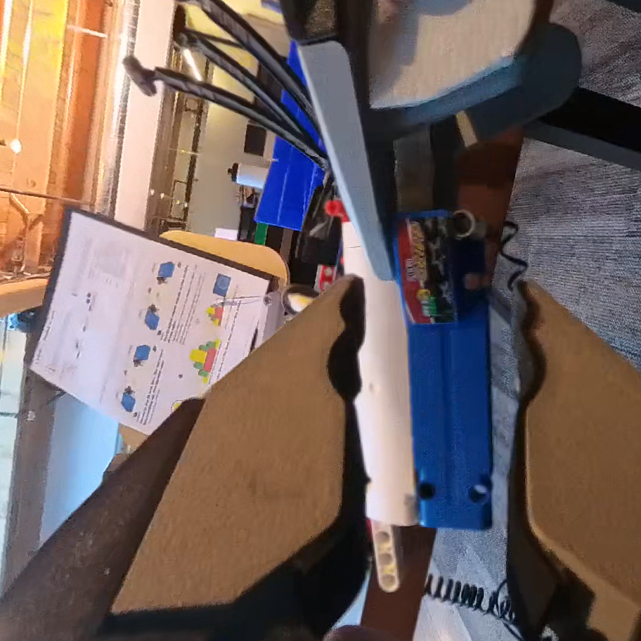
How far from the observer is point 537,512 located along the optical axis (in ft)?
0.226

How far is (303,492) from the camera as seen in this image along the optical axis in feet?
0.258

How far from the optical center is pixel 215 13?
262mm

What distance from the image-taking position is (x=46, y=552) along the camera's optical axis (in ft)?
0.255

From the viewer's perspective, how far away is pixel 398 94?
0.472ft

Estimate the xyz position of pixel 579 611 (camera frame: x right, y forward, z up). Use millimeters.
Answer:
(31, 61, -35)

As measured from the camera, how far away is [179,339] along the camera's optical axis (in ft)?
3.008

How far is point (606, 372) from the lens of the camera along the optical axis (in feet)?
0.295

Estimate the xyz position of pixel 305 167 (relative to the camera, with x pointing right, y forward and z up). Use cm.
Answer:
(-0.3, 83.9, 21.8)

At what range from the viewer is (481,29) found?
131mm

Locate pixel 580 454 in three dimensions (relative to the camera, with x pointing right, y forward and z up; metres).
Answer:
(0.039, 0.076, -0.020)

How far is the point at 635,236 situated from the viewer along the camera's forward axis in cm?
113.8
